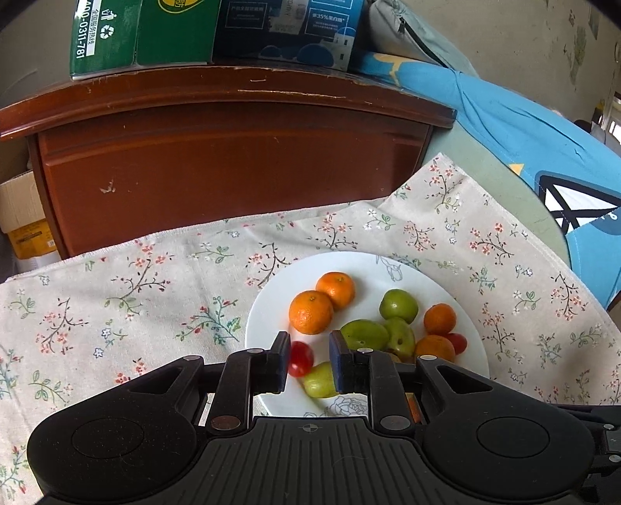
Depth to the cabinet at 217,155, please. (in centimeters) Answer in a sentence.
From the viewpoint of this photo, the cabinet at 217,155 is 24 cm away.

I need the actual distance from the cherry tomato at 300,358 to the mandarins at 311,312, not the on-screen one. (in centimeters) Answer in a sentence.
The vector from the cherry tomato at 300,358 to the mandarins at 311,312 has a length of 4 cm.

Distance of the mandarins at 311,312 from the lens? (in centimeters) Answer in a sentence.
The mandarins at 311,312 is at a depth of 21 cm.

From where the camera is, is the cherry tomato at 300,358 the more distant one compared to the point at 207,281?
No

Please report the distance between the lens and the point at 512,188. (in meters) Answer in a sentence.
The camera sees the point at 512,188 at a depth of 0.27 m.

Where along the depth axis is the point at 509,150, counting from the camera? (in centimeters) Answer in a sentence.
Looking through the camera, the point at 509,150 is about 26 cm away.

